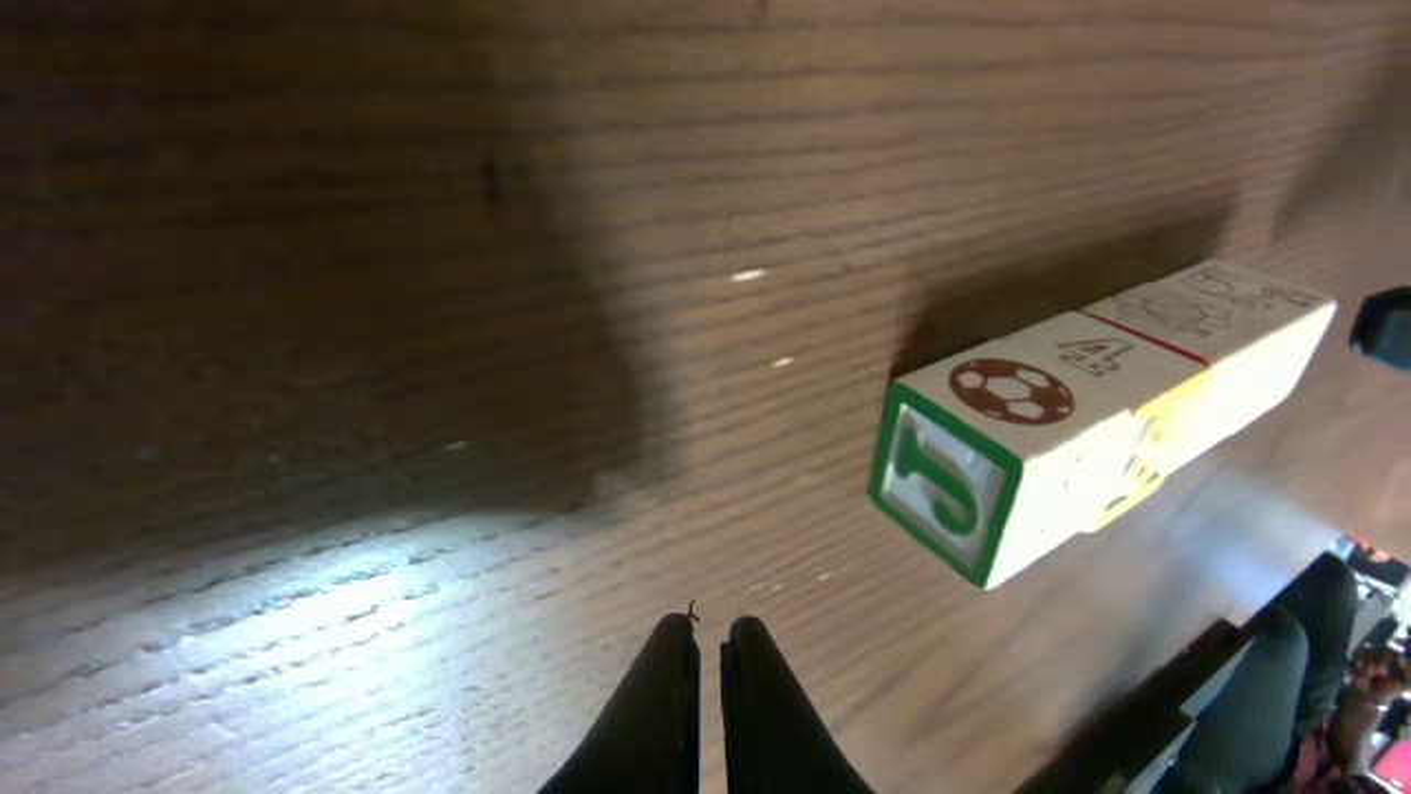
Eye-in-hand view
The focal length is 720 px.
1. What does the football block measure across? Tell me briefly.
The real-world width of the football block is close to 0.040 metres.
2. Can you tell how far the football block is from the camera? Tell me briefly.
From where the picture was taken, the football block is about 0.117 metres away.
